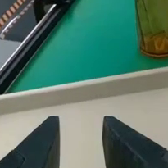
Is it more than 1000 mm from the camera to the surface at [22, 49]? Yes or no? No.
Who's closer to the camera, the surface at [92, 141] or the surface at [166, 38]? The surface at [92, 141].
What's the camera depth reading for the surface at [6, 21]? 2144 mm.
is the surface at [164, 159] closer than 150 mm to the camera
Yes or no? Yes.
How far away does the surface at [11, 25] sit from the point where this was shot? 2101 mm.
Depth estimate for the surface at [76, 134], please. 352 mm.
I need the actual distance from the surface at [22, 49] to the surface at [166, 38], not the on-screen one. 242 mm.
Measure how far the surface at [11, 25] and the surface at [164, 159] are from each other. 2177 mm.
